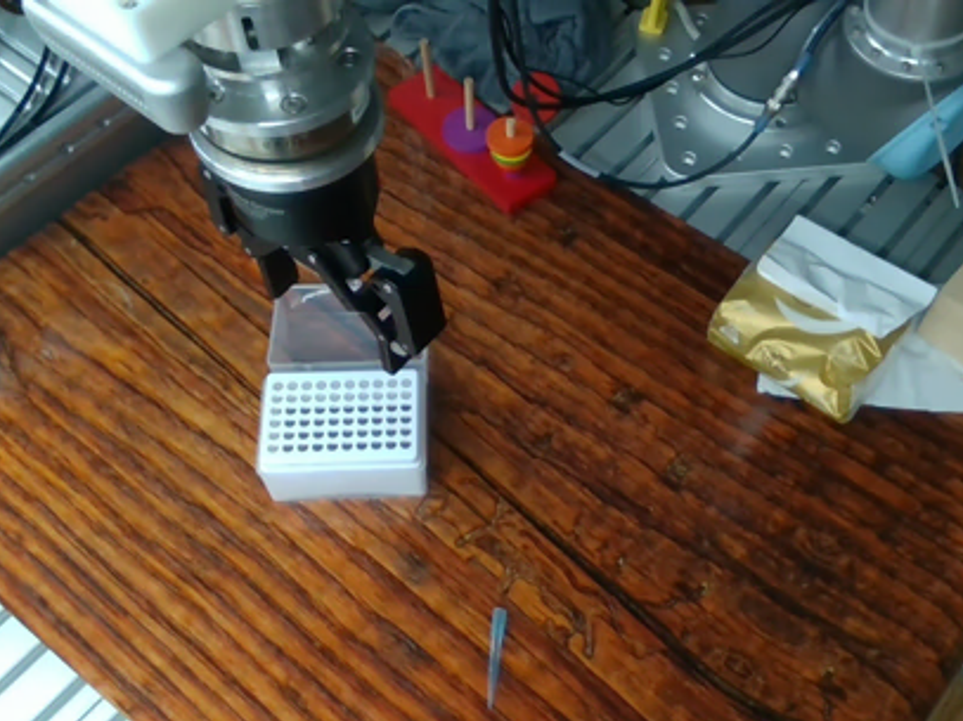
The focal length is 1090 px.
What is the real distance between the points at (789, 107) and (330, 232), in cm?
60.3
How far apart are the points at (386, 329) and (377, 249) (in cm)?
5.2
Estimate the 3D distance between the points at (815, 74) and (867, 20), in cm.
8.1
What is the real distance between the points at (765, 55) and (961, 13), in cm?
19.2
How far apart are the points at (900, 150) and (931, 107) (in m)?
0.040
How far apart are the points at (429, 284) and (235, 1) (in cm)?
18.3
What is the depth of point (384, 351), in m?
0.607
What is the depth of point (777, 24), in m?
0.913
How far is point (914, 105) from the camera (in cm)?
85.0
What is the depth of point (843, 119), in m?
0.904
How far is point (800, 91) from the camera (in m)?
0.925
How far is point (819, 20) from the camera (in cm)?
89.2
